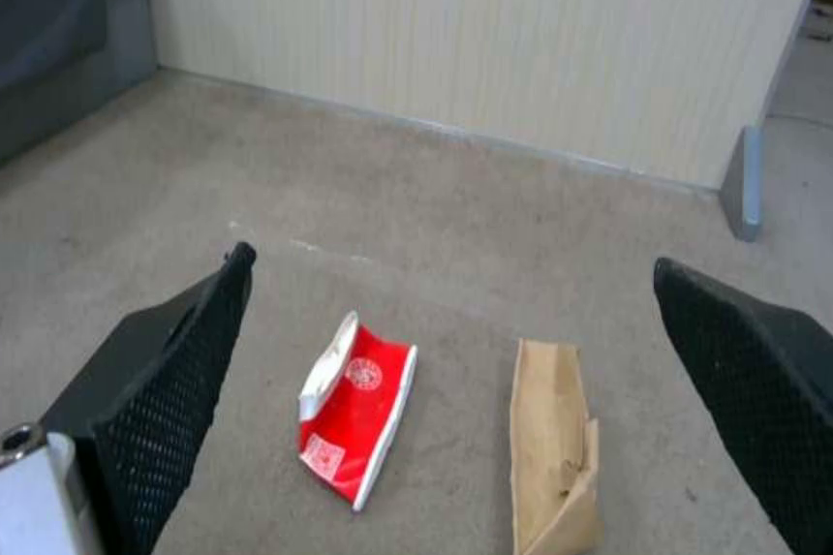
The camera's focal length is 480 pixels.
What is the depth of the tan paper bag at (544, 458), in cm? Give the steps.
True size ≈ 7.6 cm
Endpoints: (512, 459), (598, 457)
Size in pixels = √((598 − 512)² + (459 − 457)²) = 86 px
Distance = focal length × true size / size in pixels = 480 × 7.6 / 86 = 42.4 cm
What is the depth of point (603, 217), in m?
0.849
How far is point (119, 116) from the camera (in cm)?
90.2
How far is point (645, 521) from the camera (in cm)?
45.0
